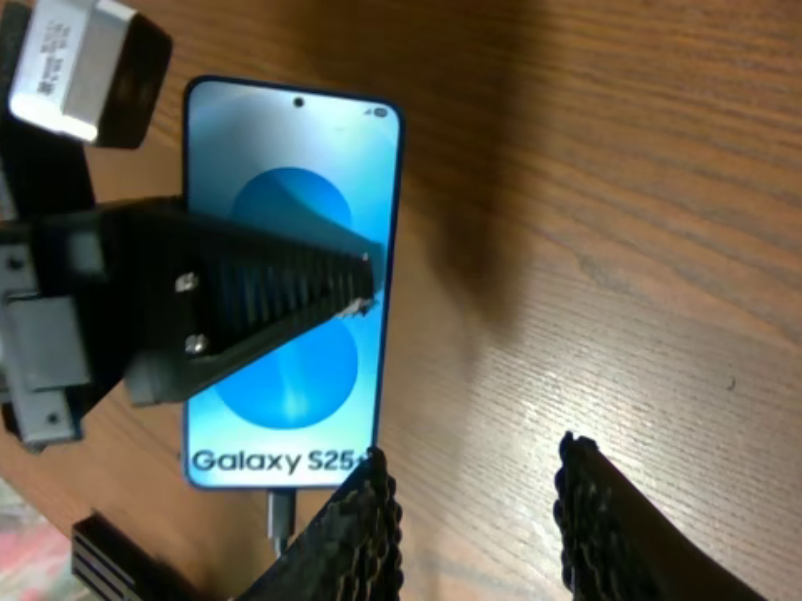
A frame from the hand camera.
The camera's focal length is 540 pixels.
<question>What's the planar correction from the current tool axis to the phone at pixel (x=291, y=169)?
A. 6.0 cm left, 3.3 cm down
B. 6.0 cm left, 3.3 cm up
C. 6.0 cm right, 3.3 cm down
D. 6.0 cm right, 3.3 cm up</question>
<answer>B. 6.0 cm left, 3.3 cm up</answer>
<question>The phone at pixel (x=291, y=169): still ahead of the fingertips after they advance 30 cm in the direction they face?
A. No
B. Yes</question>
<answer>A. No</answer>
